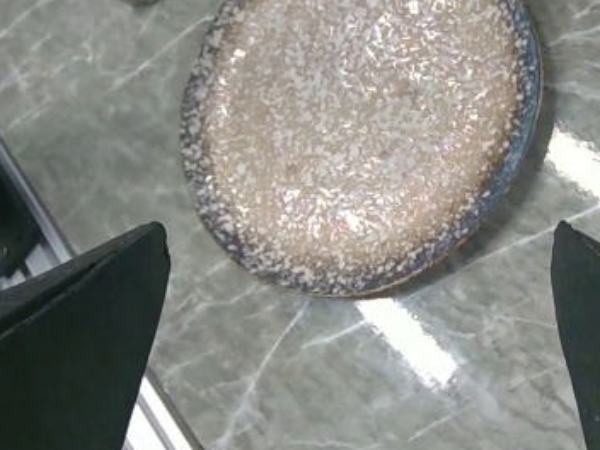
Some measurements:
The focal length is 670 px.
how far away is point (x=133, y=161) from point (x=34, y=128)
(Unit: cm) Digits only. 13.3
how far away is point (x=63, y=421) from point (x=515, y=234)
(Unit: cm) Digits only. 33.8
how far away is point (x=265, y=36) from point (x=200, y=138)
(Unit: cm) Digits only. 9.3
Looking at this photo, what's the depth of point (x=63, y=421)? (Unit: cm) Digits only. 11.0
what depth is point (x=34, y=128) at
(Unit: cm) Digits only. 64.3
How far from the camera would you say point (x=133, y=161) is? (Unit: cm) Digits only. 57.3
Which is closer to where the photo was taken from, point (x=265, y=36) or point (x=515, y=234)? point (x=515, y=234)
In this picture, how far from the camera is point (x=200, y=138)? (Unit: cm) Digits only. 51.8
